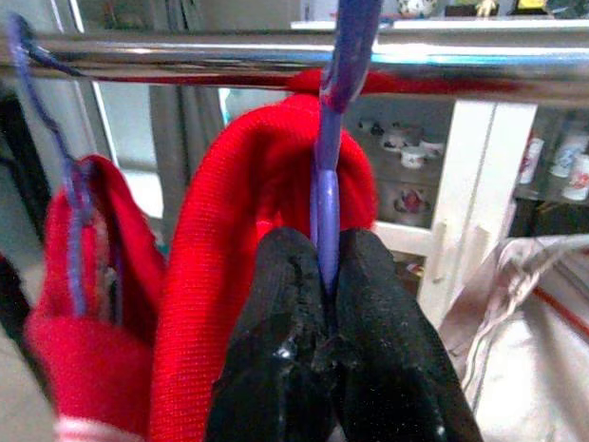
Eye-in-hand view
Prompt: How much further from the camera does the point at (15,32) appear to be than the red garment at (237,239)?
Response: ~27 mm

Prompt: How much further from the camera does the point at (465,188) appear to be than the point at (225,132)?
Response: ~571 mm

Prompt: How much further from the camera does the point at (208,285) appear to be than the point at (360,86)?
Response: ~40 mm

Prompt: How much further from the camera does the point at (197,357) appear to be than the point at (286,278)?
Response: ~33 mm

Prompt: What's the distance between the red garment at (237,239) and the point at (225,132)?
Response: ~34 mm

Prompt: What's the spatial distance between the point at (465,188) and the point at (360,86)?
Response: ~690 mm

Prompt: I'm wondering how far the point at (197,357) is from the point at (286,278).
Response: ~49 mm

